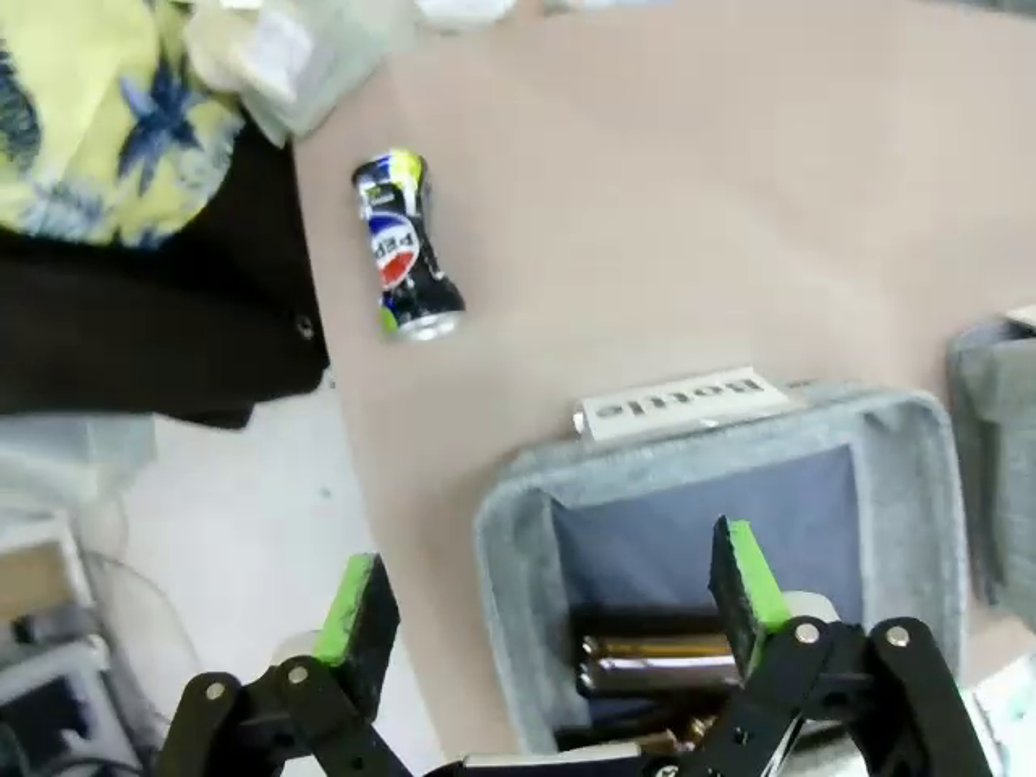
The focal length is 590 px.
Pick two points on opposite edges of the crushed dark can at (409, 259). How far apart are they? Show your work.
Actual span ≈ 12.0 cm
Opposite edges: (383, 154), (429, 338)
Apparent span = √((429 − 383)² + (338 − 154)²) = 190 px
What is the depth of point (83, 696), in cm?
117.5
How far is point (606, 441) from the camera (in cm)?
30.1
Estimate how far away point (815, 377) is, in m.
0.362
